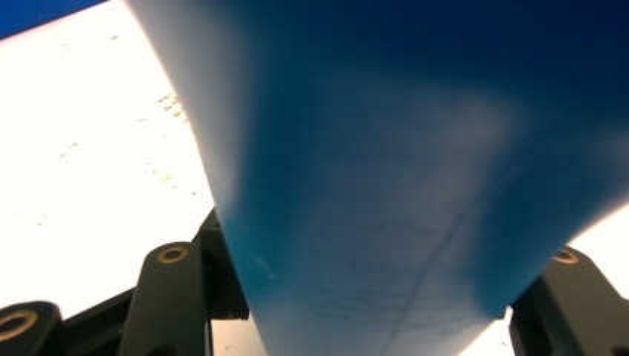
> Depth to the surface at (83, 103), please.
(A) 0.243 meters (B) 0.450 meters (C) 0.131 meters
A
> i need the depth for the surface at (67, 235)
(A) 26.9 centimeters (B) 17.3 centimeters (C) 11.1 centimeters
B
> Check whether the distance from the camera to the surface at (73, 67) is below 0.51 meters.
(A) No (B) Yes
B
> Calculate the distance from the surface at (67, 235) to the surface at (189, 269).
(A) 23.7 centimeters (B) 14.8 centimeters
B
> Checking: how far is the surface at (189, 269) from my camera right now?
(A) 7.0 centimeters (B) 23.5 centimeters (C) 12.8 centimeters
A
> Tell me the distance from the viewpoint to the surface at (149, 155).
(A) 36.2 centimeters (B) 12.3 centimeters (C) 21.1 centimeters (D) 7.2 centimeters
C
